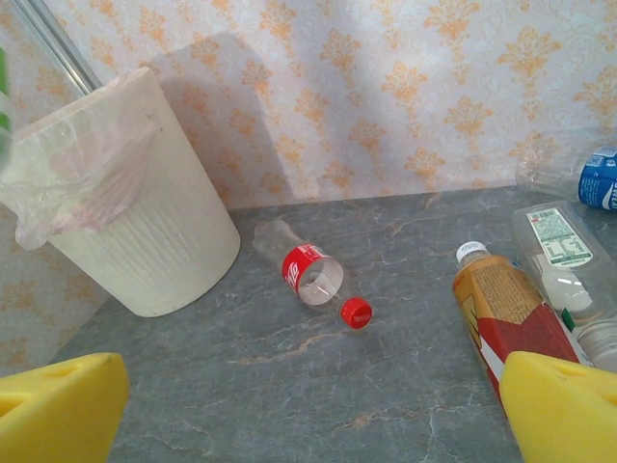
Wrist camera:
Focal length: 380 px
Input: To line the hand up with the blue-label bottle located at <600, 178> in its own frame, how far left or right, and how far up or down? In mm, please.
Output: Right: 290 mm, down: 47 mm
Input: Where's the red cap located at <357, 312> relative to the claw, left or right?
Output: Right
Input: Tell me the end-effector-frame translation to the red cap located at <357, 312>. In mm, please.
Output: Right: 45 mm, down: 169 mm, forward: 235 mm
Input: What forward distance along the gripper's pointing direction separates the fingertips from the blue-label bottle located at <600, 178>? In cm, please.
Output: Roughly 29.2 cm
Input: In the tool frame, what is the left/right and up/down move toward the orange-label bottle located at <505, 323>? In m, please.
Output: Right: 0.144 m, down: 0.114 m
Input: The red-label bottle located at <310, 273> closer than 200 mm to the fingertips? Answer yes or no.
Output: No
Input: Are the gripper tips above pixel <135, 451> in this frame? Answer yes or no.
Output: Yes
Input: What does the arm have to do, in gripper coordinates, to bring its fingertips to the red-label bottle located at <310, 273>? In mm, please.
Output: Left: 2 mm, down: 161 mm, forward: 294 mm
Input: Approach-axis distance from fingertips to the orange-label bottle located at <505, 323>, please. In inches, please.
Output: Roughly 6.0 in
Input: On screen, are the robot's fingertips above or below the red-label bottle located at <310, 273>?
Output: Below
